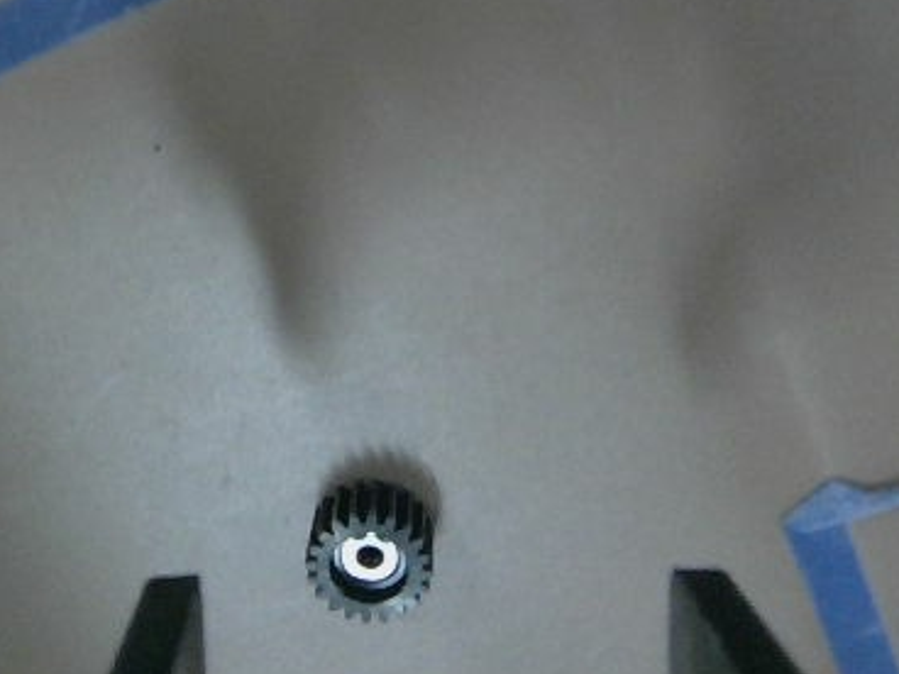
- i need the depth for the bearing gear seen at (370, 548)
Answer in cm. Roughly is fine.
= 19
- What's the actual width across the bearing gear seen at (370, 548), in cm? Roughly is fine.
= 2
